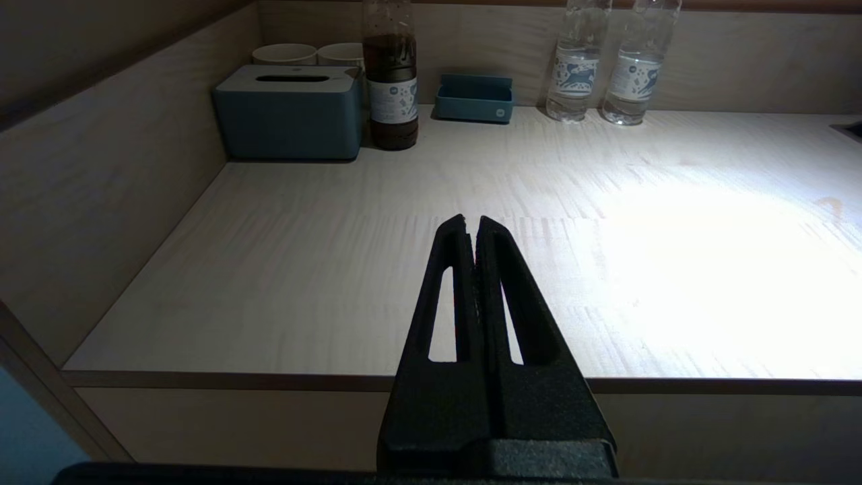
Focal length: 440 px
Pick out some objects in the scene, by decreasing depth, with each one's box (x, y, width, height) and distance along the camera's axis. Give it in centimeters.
blue tissue box: [436, 74, 78, 50], 68.9 cm
white paper cup: [317, 42, 47, 25], 64.2 cm
white paper cup: [252, 44, 65, 21], 61.9 cm
clear water bottle: [545, 0, 66, 123], 60.3 cm
clear water bottle: [601, 0, 81, 125], 60.1 cm
blue tissue box: [213, 65, 149, 95], 51.5 cm
dark soda bottle: [363, 0, 55, 150], 51.0 cm

